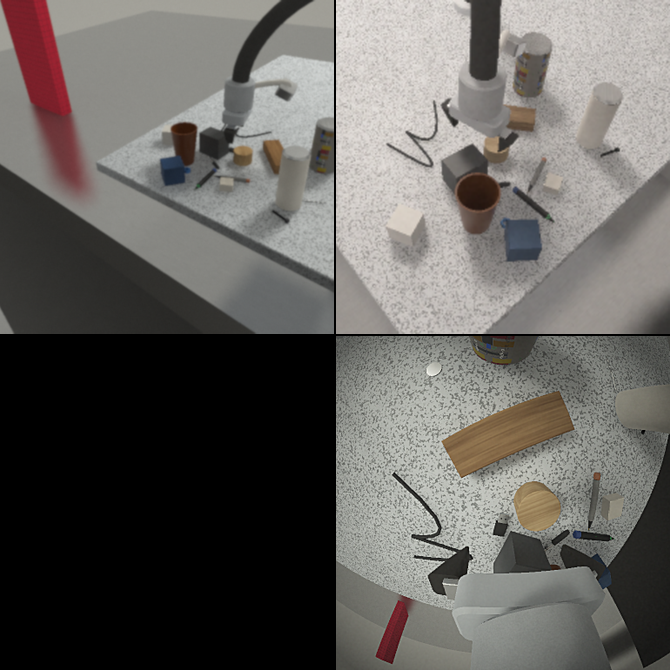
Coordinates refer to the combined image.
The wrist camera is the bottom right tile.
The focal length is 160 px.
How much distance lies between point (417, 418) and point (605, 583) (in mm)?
367

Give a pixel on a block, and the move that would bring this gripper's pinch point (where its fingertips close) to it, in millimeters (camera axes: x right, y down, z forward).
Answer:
(521,555), offset (7, 11, 20)

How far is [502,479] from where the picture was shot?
17.7 cm

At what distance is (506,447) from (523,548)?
4.52 inches

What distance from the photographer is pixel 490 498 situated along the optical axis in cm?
18.5

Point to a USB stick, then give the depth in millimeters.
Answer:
[501,525], 193 millimeters

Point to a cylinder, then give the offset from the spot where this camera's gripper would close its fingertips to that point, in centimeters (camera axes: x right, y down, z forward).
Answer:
[536,507], offset (2.0, -4.3, 1.1)

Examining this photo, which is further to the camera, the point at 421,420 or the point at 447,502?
the point at 447,502

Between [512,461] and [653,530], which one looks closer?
[512,461]

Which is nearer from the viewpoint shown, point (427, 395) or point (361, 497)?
point (427, 395)

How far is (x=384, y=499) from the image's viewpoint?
176mm

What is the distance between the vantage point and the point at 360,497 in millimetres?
171

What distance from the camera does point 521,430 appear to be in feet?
0.432

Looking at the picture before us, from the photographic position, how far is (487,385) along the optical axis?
132 mm

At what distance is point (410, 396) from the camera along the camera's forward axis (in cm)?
12.7

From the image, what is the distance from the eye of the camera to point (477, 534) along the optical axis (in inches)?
8.08

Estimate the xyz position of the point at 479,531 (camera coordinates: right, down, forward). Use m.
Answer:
(-0.032, 0.039, 0.204)

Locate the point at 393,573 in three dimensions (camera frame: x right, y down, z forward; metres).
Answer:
(-0.219, 0.146, 0.241)

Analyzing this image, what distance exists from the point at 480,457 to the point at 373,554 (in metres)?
0.282

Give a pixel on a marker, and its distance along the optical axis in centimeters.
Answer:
(592, 536), 20.8 centimeters

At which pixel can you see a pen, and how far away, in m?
[593, 498], 0.185 m

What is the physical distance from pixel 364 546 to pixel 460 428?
11.17 inches

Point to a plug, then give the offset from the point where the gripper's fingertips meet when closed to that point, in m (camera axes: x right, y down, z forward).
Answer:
(557, 540), offset (0.063, 0.005, 0.063)
